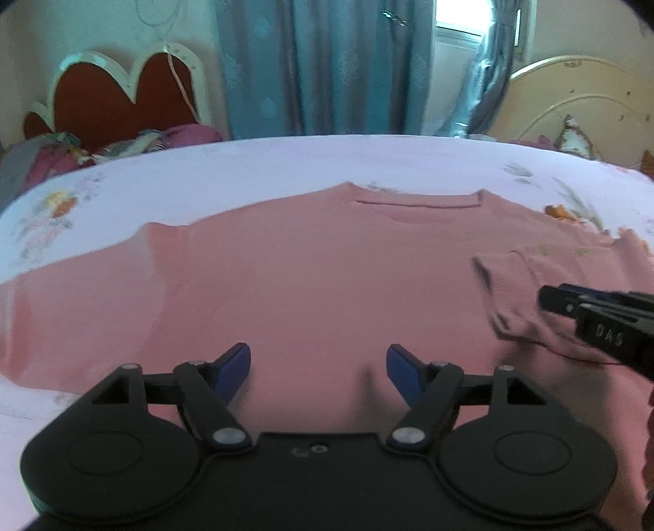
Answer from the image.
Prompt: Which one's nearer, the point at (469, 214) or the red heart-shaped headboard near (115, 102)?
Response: The point at (469, 214)

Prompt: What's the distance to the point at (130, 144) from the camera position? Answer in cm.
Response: 108.0 cm

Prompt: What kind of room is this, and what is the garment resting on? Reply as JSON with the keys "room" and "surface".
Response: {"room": "bedroom", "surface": "white floral bedsheet"}

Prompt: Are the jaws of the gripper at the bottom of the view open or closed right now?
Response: The gripper is open, with its two blue-tipped jaws spread apart.

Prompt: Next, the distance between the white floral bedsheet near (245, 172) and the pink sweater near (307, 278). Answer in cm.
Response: 22.0 cm

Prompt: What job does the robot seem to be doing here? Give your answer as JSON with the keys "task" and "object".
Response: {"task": "folding clothes", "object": "pink sweater"}

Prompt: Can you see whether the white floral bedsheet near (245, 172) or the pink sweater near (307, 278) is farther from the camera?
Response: The white floral bedsheet

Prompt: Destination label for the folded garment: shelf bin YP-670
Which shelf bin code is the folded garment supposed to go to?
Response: The folded garment should go to shelf bin YP-670.

